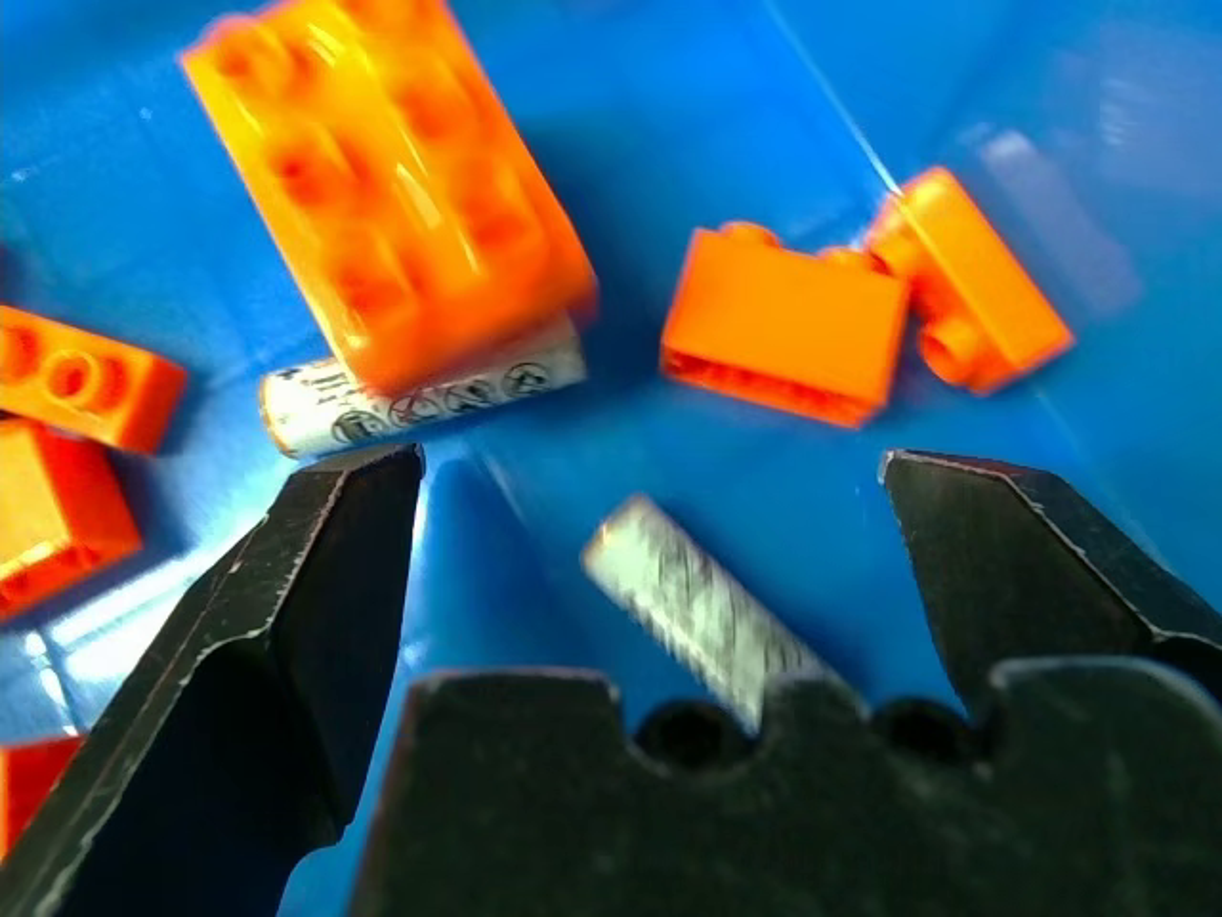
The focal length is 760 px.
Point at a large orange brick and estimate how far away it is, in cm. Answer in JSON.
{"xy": [392, 182], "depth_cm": 8.9}
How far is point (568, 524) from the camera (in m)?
0.118
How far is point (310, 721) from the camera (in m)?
0.066
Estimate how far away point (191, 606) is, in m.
0.064
